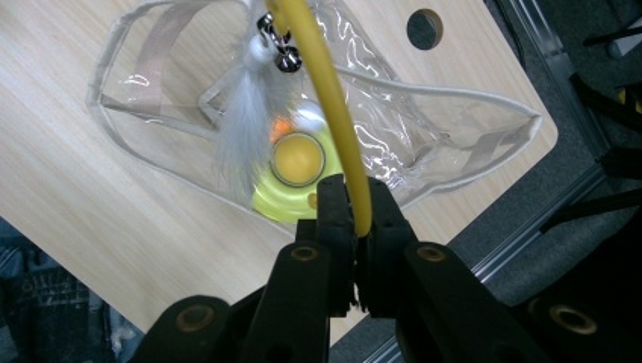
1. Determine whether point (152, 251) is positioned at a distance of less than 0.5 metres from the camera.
Yes
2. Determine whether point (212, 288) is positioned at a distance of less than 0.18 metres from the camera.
No
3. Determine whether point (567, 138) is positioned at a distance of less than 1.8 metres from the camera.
Yes
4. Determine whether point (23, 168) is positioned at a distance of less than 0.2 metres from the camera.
No
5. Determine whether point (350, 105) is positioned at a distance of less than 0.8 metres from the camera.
Yes
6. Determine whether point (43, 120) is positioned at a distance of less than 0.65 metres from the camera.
Yes
